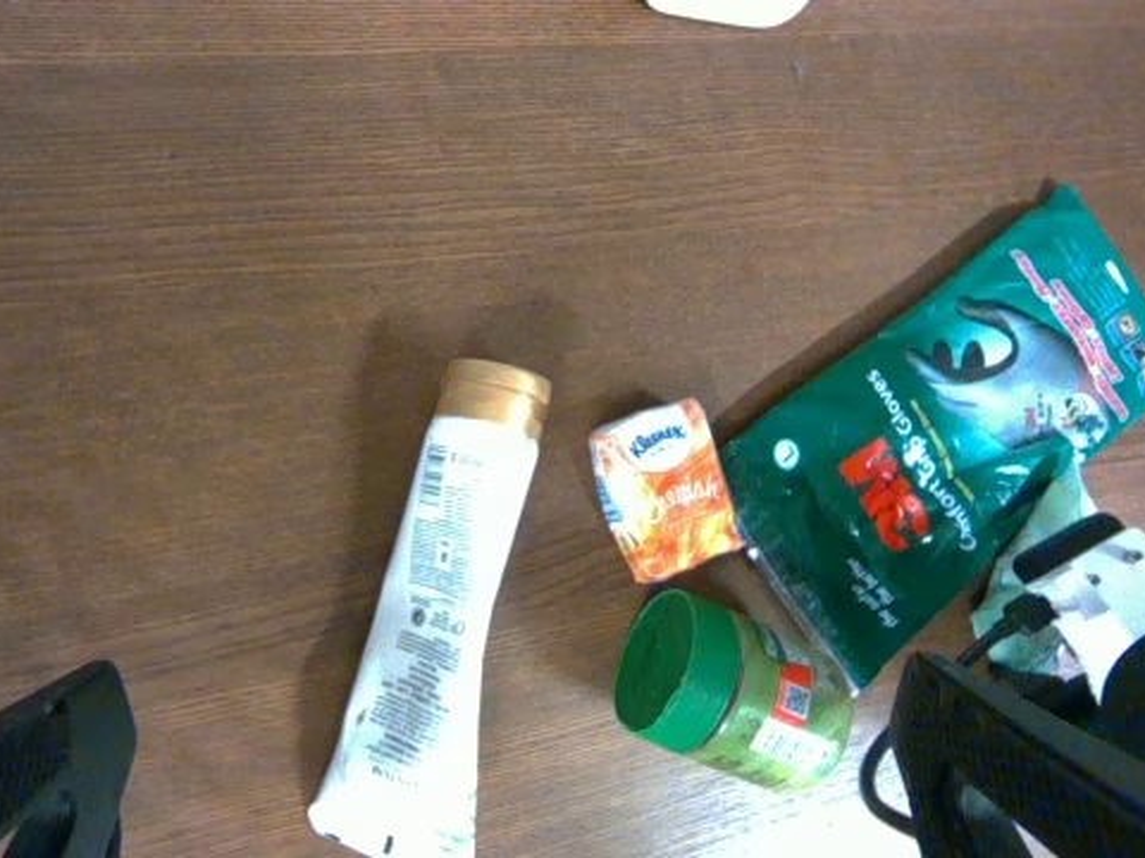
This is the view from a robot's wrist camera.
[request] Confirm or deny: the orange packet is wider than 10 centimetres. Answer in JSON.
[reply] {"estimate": false}
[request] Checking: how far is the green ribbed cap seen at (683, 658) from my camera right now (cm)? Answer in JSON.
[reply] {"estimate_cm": 32}
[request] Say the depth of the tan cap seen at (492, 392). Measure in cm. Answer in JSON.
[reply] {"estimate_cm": 32}
